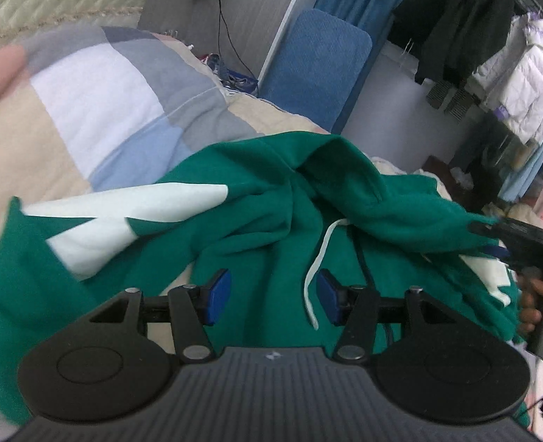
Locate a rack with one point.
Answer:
(533, 6)

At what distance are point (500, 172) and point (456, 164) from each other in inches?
30.84

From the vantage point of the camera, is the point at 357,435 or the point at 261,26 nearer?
the point at 357,435

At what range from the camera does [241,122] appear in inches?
20.02

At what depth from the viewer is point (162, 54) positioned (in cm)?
43.4

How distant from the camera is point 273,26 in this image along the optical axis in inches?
38.35

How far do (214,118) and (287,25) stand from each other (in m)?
0.89

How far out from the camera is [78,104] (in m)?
0.28

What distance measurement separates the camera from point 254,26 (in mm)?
990

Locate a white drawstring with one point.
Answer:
(315, 270)

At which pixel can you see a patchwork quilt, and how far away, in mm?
(100,99), 302 mm

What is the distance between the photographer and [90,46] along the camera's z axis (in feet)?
0.99

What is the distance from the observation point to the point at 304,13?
934 millimetres

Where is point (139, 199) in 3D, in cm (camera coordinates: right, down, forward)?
(-11.5, -1.8, 20.9)

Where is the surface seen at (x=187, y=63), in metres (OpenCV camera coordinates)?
(-0.185, -0.340, 0.478)

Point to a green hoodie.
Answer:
(275, 218)

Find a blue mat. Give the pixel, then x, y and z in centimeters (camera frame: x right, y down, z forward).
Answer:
(316, 63), at (20.5, -71.8, 104.5)

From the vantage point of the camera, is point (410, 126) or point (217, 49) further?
point (410, 126)

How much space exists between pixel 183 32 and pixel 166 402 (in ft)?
4.84

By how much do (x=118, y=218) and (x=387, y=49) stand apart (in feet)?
7.43

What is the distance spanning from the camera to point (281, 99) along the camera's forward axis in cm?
115.2

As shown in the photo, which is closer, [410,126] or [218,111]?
[218,111]
